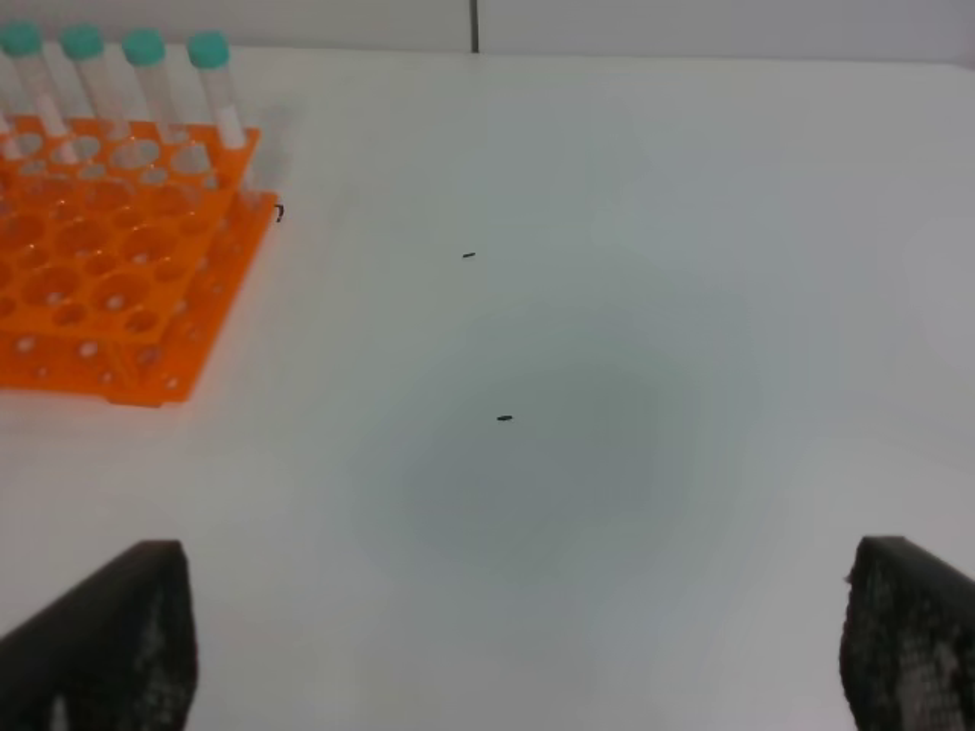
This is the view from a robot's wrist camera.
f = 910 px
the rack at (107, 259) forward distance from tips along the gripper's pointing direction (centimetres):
36
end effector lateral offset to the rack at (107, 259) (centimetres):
20 to the left
